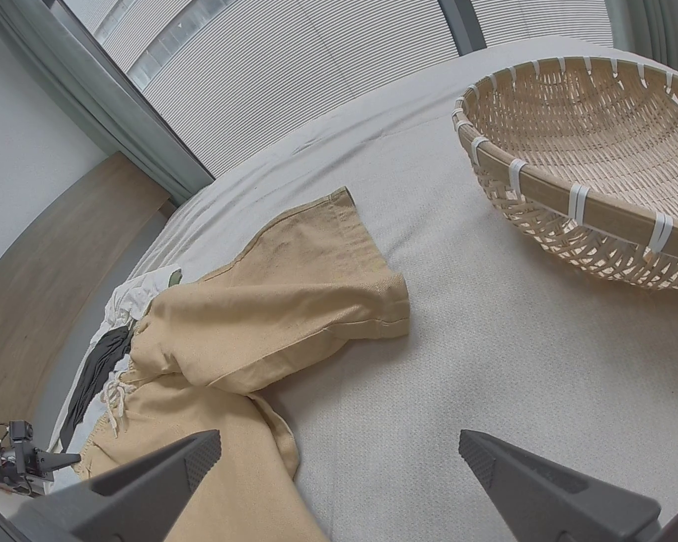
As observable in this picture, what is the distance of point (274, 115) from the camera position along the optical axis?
108.5 cm

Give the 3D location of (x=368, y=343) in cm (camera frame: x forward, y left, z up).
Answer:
(17.7, -2.1, -5.1)

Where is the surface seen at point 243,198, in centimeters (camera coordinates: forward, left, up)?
(61.4, 23.6, 18.4)

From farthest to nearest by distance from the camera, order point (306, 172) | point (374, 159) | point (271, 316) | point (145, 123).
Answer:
point (145, 123), point (306, 172), point (374, 159), point (271, 316)

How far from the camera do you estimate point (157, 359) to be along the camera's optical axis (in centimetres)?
24.8

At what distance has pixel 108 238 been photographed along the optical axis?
892 millimetres

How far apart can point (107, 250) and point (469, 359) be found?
130.6 centimetres

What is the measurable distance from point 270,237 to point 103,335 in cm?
52.5

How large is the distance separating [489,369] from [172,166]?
1.49 m

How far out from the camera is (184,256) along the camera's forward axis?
586 mm

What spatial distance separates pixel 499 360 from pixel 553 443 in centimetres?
5.2

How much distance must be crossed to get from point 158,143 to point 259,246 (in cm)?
119.7

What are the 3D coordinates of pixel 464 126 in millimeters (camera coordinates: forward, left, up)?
(150, -81, 97)

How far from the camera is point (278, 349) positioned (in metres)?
0.16

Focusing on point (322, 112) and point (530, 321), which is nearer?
point (530, 321)

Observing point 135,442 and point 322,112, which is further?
point 322,112

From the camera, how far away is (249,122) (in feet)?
3.63

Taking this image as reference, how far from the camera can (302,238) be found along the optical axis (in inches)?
11.69

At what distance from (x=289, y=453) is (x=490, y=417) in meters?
0.13

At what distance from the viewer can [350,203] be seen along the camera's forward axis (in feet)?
0.99

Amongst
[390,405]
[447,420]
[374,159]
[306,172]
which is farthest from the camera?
[306,172]

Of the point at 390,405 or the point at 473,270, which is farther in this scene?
the point at 473,270

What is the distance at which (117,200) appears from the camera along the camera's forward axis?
98.1 cm
